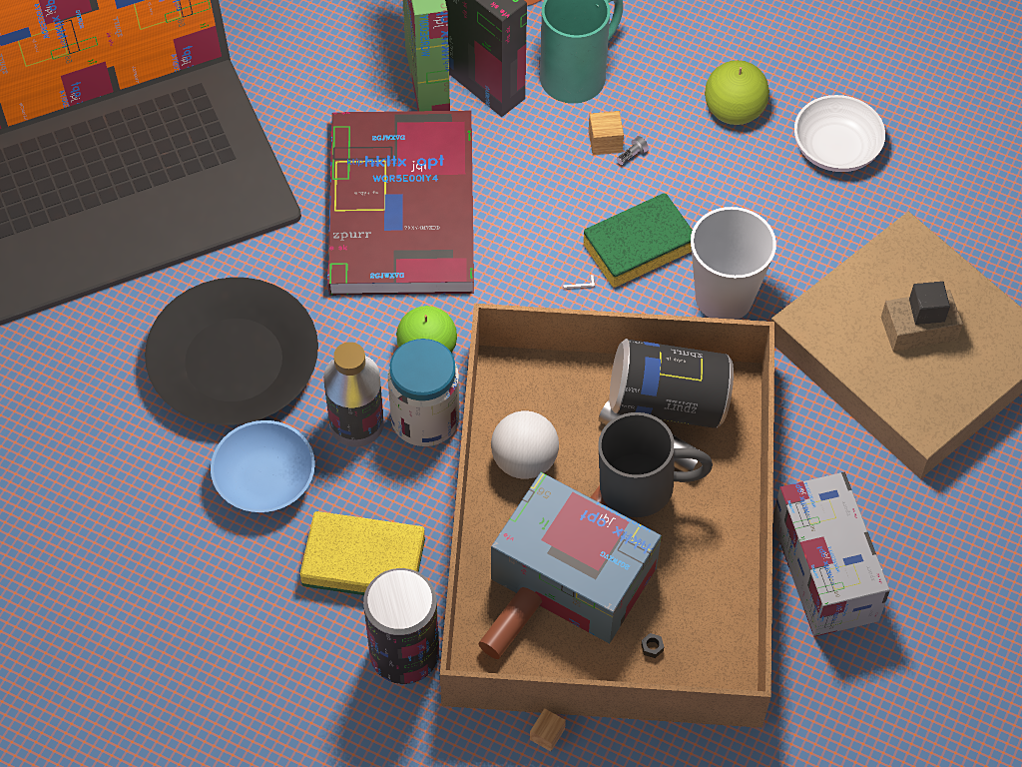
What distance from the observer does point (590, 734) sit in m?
2.042

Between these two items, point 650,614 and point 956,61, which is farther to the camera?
point 956,61

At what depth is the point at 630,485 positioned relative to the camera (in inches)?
81.57

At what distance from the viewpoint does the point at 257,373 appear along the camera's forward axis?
2.233 m

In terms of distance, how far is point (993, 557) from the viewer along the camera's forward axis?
213.8 cm

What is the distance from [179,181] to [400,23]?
32.4cm

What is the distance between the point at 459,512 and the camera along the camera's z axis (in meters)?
2.074

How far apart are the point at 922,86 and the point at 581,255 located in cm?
44.3

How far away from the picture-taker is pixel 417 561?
2105 millimetres

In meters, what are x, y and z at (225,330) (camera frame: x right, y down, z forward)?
(-0.294, -0.055, 2.258)

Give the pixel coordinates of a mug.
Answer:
[642, 464]

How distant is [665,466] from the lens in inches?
81.25

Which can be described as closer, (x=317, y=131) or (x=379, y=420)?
(x=379, y=420)

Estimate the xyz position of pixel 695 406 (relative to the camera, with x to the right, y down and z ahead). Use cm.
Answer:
(18.0, 2.3, 214.1)

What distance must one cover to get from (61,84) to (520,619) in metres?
0.784

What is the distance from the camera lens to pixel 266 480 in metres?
2.170

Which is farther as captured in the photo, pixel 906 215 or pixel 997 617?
pixel 906 215

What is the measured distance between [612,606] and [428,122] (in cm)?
62.5
